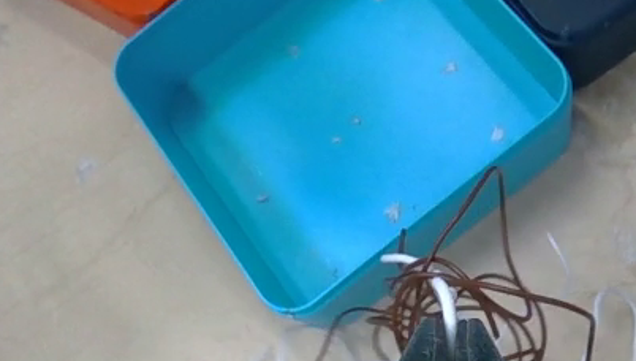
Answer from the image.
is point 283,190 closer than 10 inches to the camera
Nope.
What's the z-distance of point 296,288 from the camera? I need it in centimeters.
38.7 centimeters.
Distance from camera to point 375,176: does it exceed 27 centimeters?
Yep.
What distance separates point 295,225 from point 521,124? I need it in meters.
0.139 meters.
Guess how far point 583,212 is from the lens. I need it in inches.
13.7 inches.
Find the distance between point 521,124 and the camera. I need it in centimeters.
37.3 centimeters.
